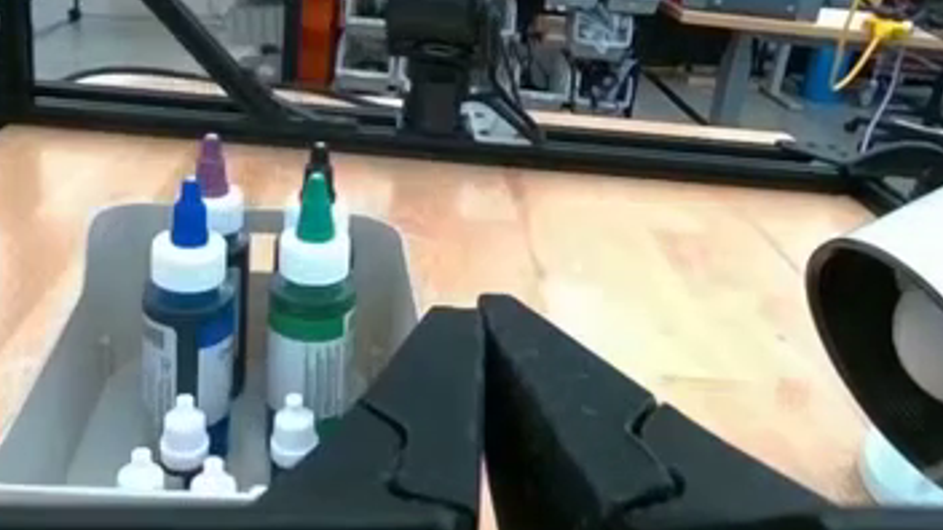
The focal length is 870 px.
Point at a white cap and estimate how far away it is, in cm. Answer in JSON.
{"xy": [183, 445], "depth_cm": 30.6}
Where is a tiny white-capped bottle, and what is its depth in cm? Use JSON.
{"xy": [135, 469], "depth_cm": 28.4}
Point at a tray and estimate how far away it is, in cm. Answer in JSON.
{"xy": [81, 424], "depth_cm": 35.2}
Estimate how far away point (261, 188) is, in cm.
63.4
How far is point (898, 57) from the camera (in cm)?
236.2
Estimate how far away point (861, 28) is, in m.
2.165
